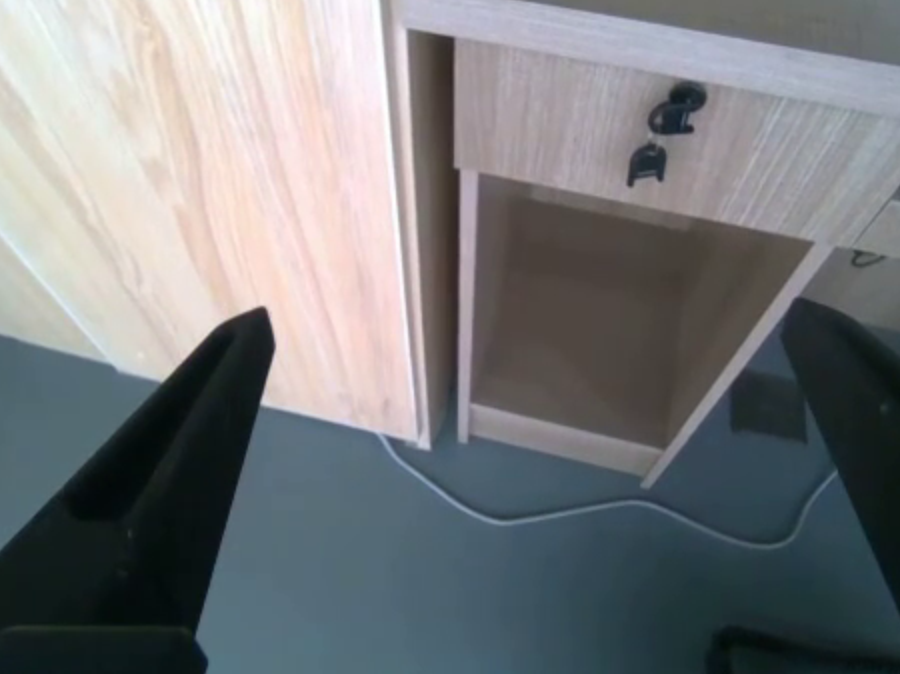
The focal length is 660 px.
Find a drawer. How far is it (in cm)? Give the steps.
Pixel: (791, 169)
Edge pixels: (456, 103), (896, 187)
Apparent size = sqrt((896 - 456)^2 + (187 - 103)^2) = 448 px
Physical size: about 30.4 cm
Depth = focal length * physical size / apparent size = 660 * 30.4 / 448 = 44.8 cm
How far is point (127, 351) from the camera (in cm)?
86.6
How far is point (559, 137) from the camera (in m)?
0.47
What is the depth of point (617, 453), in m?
0.92
